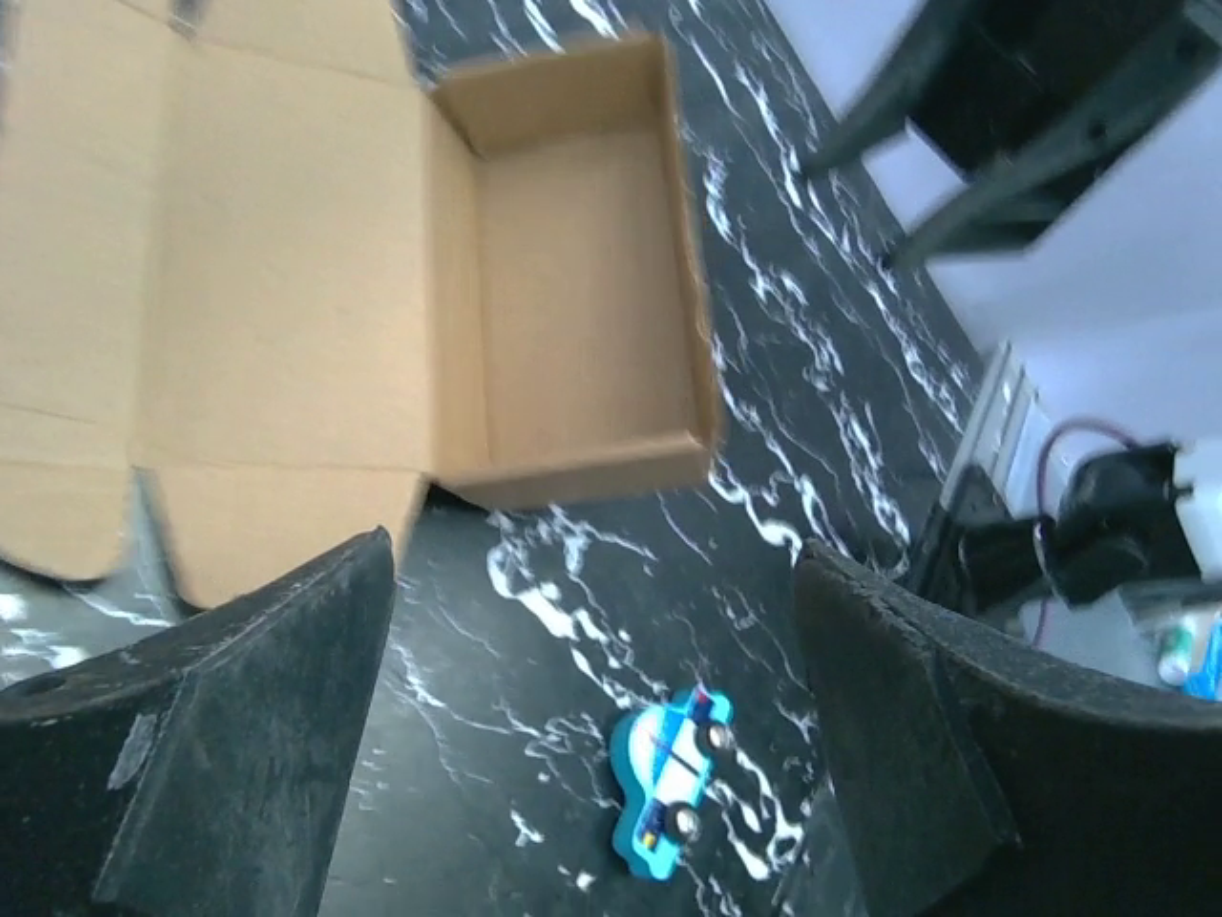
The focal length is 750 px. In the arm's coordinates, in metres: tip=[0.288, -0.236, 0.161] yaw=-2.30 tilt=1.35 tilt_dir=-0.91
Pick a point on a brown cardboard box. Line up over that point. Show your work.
Brown cardboard box: at (308, 287)
Where the gripper would land: (322, 650)
Offset right in the image ≈ -0.031 m
Offset up in the image ≈ 0.126 m
Image right, in the arm's axes = (cos(yaw), sin(yaw)) = (cos(-2.30), sin(-2.30)) = (-0.666, -0.746)
Image up, in the arm's axes = (-sin(yaw), cos(yaw)) = (0.746, -0.666)
Move = offset right × image right + offset up × image up = -0.031 × (-0.666, -0.746) + 0.126 × (0.746, -0.666) = (0.115, -0.061) m
Target = tip + move = (0.288, -0.236) + (0.115, -0.061) = (0.403, -0.297) m
Length of the move = √(0.115² + (-0.061)²) = 0.130 m
Already lined up (within 0.02 m)? 0.130 ≥ 0.02, so no
